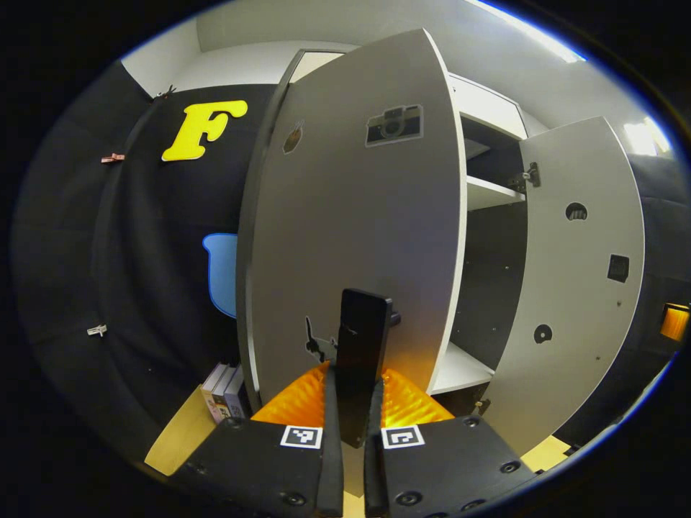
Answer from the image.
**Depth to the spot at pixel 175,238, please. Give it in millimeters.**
The depth is 577 mm.

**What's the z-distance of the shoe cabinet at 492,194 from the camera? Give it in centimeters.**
Its depth is about 37.6 cm.

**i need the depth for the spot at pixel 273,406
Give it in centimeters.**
Close to 7.9 cm.

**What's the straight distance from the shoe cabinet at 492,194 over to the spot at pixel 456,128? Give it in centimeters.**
Approximately 35.4 cm.

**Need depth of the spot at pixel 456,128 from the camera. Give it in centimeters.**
About 10.6 cm from the camera.

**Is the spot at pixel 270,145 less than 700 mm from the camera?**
yes

